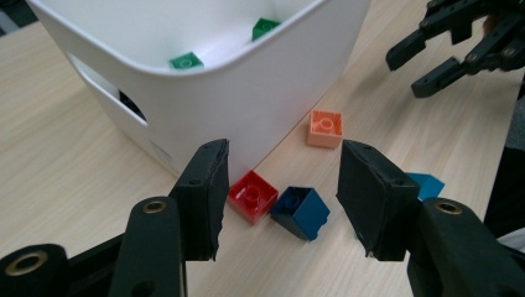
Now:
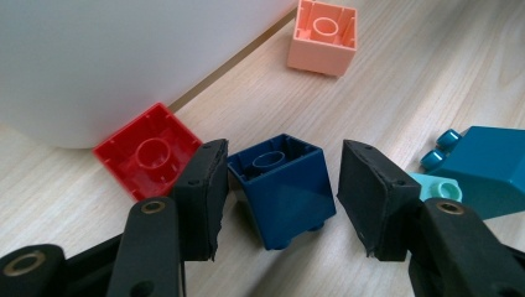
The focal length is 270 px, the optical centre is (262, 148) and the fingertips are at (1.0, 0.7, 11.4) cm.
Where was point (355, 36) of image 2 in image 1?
[342, 128]
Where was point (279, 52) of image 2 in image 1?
[301, 135]
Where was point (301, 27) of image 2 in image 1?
[314, 125]
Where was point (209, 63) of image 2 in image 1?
[270, 147]
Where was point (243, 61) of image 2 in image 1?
[283, 141]
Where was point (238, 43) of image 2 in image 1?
[282, 135]
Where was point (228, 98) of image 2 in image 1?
[278, 162]
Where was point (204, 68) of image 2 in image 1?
[268, 149]
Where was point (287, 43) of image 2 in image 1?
[306, 130]
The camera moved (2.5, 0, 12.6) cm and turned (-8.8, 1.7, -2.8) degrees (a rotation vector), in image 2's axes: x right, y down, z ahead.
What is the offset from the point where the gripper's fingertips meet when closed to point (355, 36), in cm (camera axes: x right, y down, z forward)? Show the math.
Same point in image 1: (342, 128)
Lens distortion: small
Without the rotation = (342, 128) rotated by (8.8, -1.7, 2.8) degrees = (337, 90)
Shift in y = 90 - 36 = 54 px
Pixels from centre = 90 - 148 = -58 px
Depth = (focal length * move down - pixels from centre * move ahead) / shift = (270 * 0 - (-58) * 12.6) / 54 = (0 - (-730.8)) / 54 = 730.8 / 54 = 13.5 cm
Right of the camera = (x - centre x) * depth / focal length = (355 - 262) * 13.5 / 270 = 4.7 cm
Down from the camera = (y - centre y) * depth / focal length = (36 - 148) * 13.5 / 270 = -5.6 cm
From the fingertips = (right, down, depth) - fingertips = (4.7, -5.6, 13.5) - (1.0, 0.7, 11.4) = (3.7, -6.3, 2.1) cm
Between the fingers? no
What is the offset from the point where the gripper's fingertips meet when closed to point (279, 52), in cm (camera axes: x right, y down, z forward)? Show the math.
Same point in image 1: (301, 135)
Lens distortion: small
Without the rotation = (301, 135) rotated by (8.8, -1.7, 2.8) degrees = (295, 95)
Shift in y = 95 - 52 = 43 px
Pixels from centre = 95 - 148 = -53 px
Depth = (focal length * move down - pixels from centre * move ahead) / shift = (270 * 0 - (-53) * 12.6) / 43 = (0 - (-667.8)) / 43 = 667.8 / 43 = 15.5 cm
Right of the camera = (x - centre x) * depth / focal length = (279 - 262) * 15.5 / 270 = 1.0 cm
Down from the camera = (y - centre y) * depth / focal length = (52 - 148) * 15.5 / 270 = -5.5 cm
From the fingertips = (right, down, depth) - fingertips = (1.0, -5.5, 15.5) - (1.0, 0.7, 11.4) = (0.0, -6.2, 4.1) cm
Between the fingers? no
